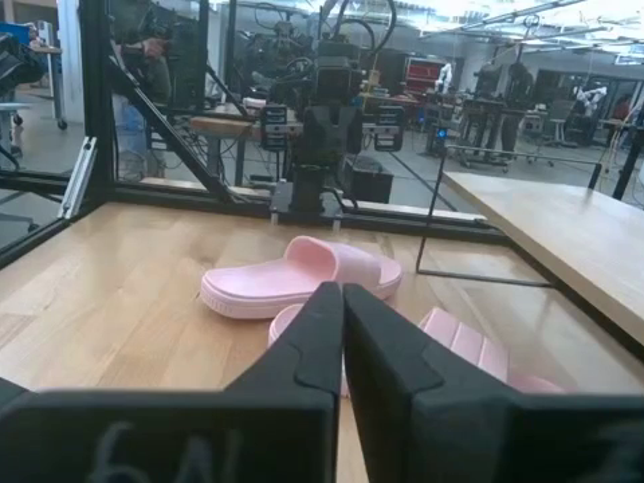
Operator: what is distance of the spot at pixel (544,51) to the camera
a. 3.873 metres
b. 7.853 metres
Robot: a
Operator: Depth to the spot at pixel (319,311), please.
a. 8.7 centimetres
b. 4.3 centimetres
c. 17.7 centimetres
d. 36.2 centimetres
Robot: a
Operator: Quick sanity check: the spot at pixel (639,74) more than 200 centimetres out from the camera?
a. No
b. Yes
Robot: b
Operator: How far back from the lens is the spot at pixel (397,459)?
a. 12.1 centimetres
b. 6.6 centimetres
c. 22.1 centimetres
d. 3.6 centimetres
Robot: b
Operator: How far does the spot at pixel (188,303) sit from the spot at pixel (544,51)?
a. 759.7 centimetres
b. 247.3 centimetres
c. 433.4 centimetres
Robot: c
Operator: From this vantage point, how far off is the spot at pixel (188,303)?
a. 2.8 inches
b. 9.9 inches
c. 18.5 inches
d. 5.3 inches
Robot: c
